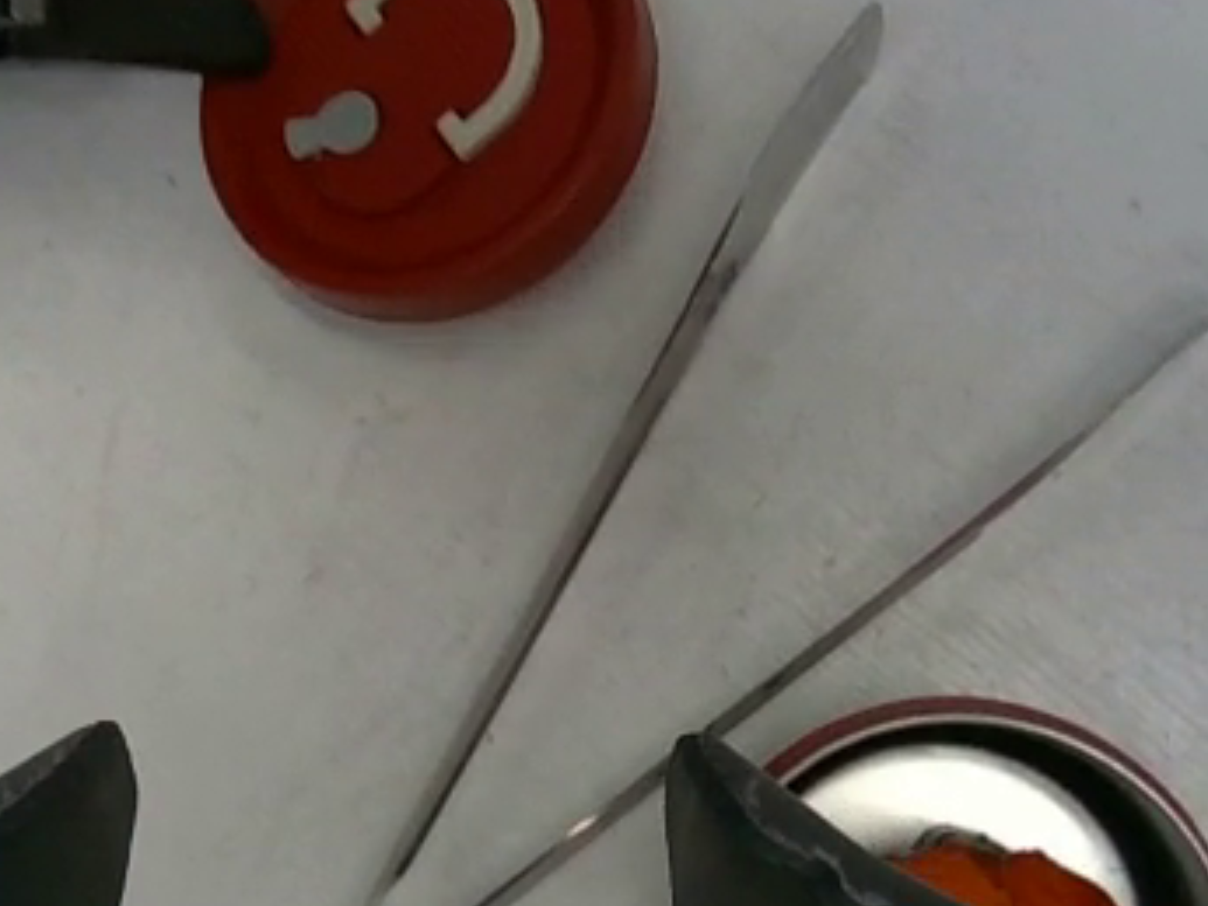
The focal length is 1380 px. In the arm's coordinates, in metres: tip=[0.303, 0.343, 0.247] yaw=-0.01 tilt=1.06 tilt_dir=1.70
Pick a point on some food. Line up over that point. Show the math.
Food: at (1017, 890)
Going straight down, the gripper lands at: (637, 807)
Offset right in the image ≈ 0.085 m
Offset up in the image ≈ -0.018 m
Image right, in the arm's axes = (cos(yaw), sin(yaw)) = (cos(-0.01), sin(-0.01)) = (1.000, -0.010)
Image up, in the arm's axes = (-sin(yaw), cos(yaw)) = (0.010, 1.000)
Move = offset right × image right + offset up × image up = 0.085 × (1.000, -0.010) + (-0.018) × (0.010, 1.000) = (0.085, -0.019) m
Target = tip + move = (0.303, 0.343) + (0.085, -0.019) = (0.388, 0.324) m
Distance to move = √(0.085² + (-0.019)²) = 0.087 m
Already lined up (within 0.02 m)? 0.087 ≥ 0.02, so no
